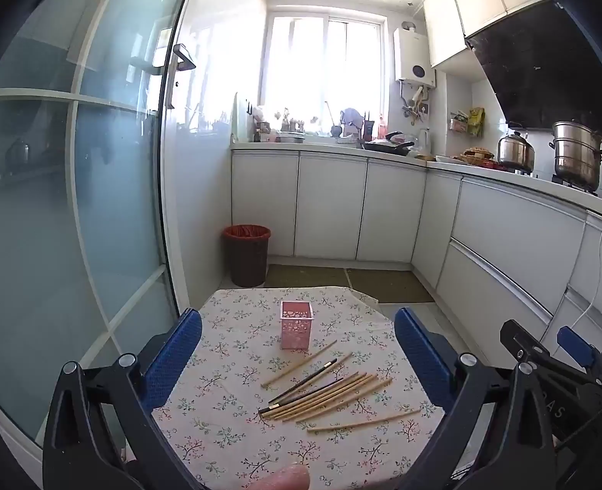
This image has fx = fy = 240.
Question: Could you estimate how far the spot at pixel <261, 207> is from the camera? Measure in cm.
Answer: 140.1 cm

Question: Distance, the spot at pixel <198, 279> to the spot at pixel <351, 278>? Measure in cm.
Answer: 89.8 cm

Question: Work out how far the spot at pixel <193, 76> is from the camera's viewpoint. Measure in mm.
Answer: 662 mm

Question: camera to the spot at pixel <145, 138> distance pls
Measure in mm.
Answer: 382 mm

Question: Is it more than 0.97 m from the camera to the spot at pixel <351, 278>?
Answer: Yes

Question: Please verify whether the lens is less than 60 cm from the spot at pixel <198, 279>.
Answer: No

